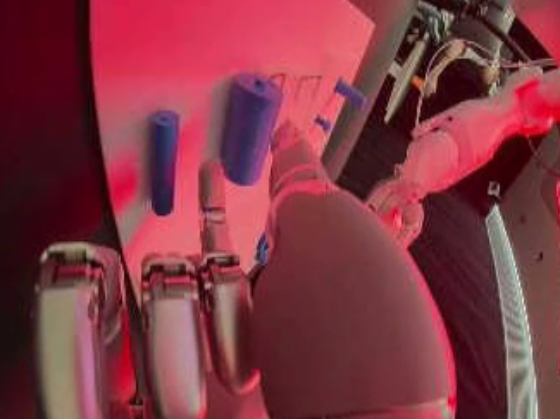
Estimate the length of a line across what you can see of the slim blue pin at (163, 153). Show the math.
True size ≈ 4.8 cm
Edge pixels: (163, 111), (163, 216)
Apparent size = 216 - 111 = 105 px
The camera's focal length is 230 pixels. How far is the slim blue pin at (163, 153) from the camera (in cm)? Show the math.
Distance = focal length × true size / apparent size = 230 × 4.8 / 105 = 10.5 cm
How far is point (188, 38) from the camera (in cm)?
9.7
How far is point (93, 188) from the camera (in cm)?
10.1
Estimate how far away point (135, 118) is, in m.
0.098
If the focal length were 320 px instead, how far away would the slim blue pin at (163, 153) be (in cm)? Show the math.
Distance = focal length × true size / apparent size = 320 × 4.8 / 105 = 14.6 cm
